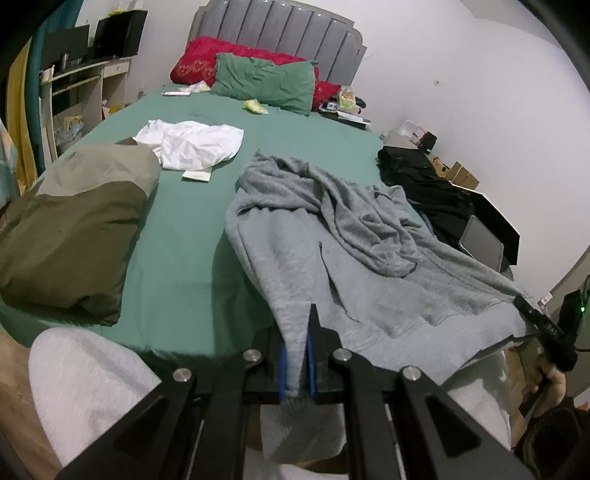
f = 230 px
Q1. Do you have the large grey hoodie in sight?
A1. yes

Q2. Compute the depth of the point at (344,66) in camera coordinates. Tell me briefly.
A2. The depth of the point at (344,66) is 142.8 cm.

Q3. Does the photo show a white garment?
A3. yes

Q4. At which pixel can you see a green bed, and how far away, in centimetres? Not visible? Then just say absent.
A4. (184,228), 34.9 cm

